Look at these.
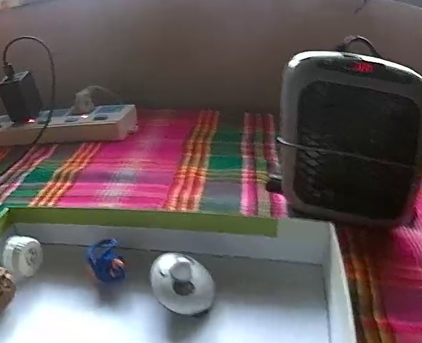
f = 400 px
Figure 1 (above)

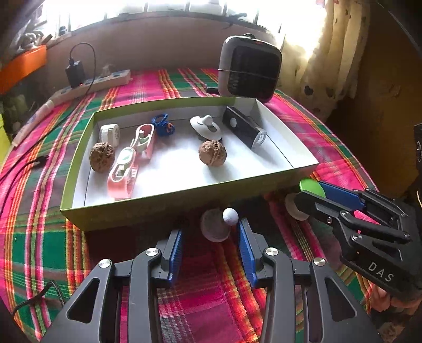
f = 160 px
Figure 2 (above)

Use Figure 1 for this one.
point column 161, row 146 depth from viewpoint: 47 cm.
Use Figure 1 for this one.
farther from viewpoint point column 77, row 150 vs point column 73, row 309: Point column 77, row 150.
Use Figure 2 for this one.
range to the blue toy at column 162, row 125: 18 cm.
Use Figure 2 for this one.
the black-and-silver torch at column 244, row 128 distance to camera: 19 cm.
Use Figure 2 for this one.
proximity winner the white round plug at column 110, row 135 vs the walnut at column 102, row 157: The walnut.
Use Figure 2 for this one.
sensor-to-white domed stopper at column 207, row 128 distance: 18 cm.
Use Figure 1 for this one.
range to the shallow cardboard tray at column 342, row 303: 20 cm.
